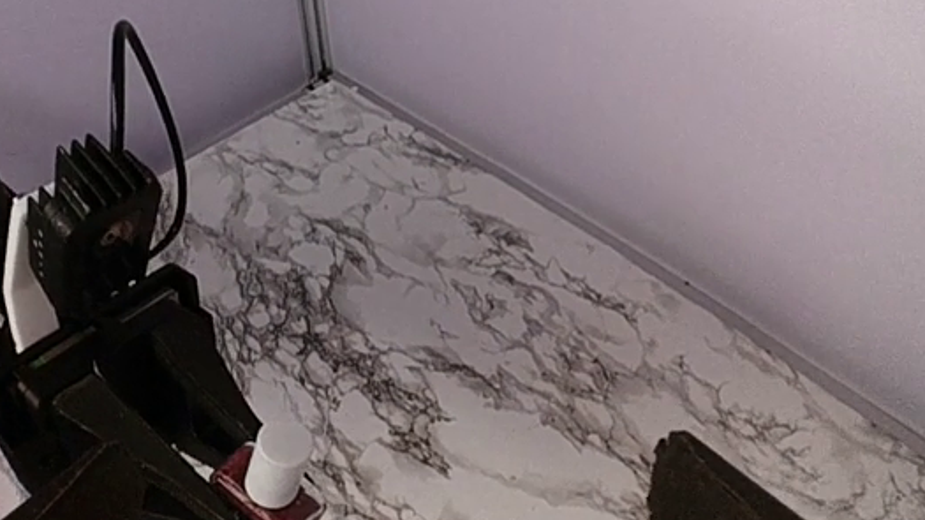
Check whether the frosted white cap sits less than 3.6 centimetres away from the jaw tips.
A: No
B: Yes
Answer: A
